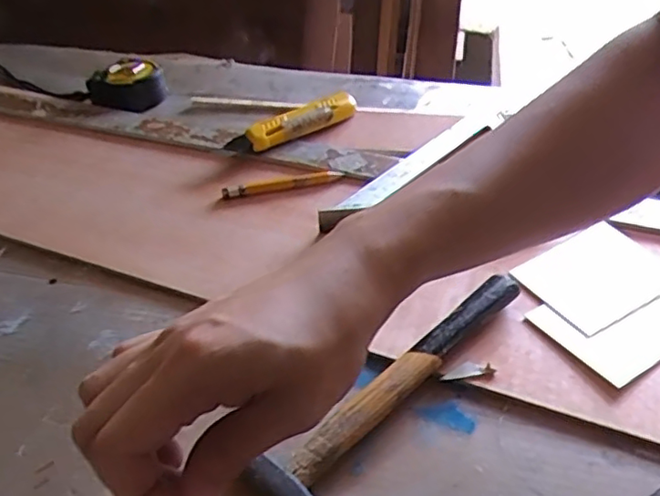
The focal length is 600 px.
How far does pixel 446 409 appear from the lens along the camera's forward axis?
342 mm

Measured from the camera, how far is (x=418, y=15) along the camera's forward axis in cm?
148.3

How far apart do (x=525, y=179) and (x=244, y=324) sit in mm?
156

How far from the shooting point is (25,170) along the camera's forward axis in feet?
1.712

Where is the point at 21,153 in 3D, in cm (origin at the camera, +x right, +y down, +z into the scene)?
(-28.0, -8.6, 54.4)

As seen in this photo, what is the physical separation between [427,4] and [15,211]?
1.295m

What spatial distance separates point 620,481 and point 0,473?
1.060 feet

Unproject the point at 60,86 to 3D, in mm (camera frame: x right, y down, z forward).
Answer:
(-300, -180, 668)

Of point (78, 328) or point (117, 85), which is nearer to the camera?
point (78, 328)

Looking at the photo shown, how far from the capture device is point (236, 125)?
0.586 m

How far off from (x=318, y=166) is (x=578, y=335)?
25.0 centimetres

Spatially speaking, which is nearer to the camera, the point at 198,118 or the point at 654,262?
the point at 654,262

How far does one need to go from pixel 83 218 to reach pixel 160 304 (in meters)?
0.123

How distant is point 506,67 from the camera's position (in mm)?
2210

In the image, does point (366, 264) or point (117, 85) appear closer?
point (366, 264)

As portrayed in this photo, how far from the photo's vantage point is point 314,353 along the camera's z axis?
0.750 feet

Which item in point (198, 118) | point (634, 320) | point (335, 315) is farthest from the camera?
point (198, 118)

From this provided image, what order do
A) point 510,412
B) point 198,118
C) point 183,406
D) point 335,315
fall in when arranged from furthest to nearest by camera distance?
point 198,118
point 510,412
point 335,315
point 183,406

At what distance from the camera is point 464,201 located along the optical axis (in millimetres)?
278

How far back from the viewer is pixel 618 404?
1.108ft

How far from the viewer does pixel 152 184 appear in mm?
508

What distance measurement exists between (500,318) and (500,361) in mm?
32

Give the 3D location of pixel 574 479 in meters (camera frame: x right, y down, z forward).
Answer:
(0.127, 0.120, 0.310)
